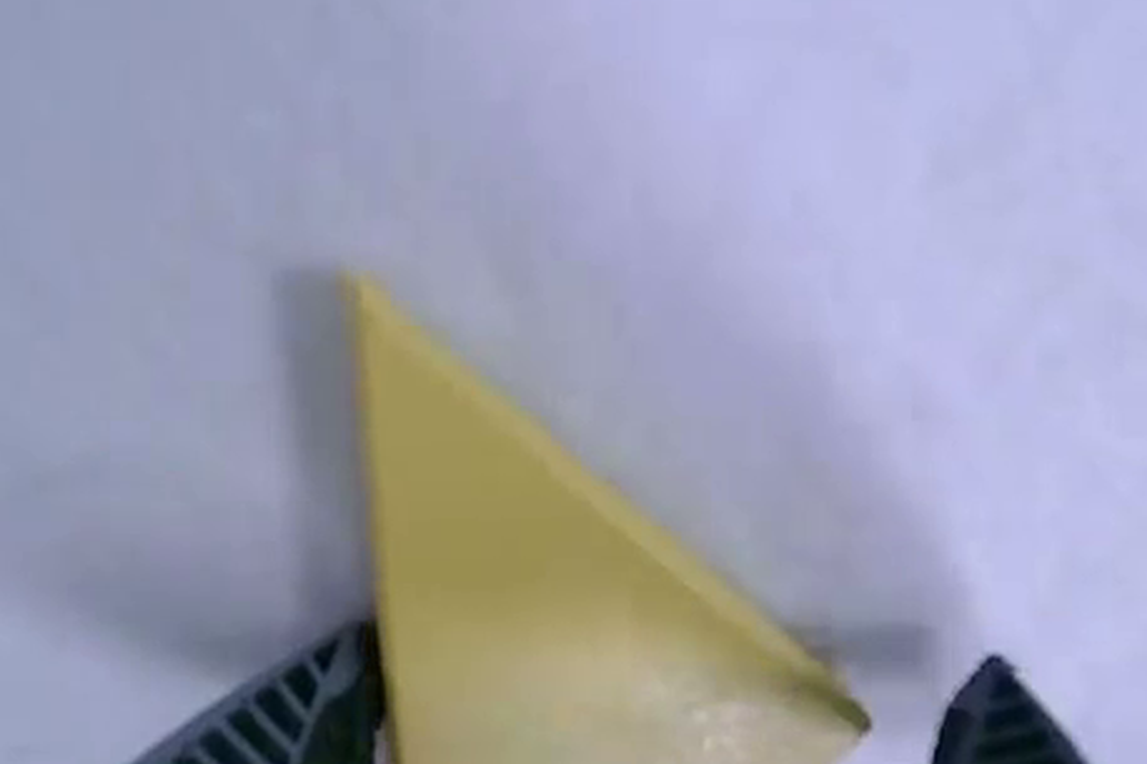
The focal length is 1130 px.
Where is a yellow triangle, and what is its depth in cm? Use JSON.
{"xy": [599, 712], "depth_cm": 12.4}
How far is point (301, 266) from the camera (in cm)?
11.4
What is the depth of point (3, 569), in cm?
12.5
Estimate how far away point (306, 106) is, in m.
0.109
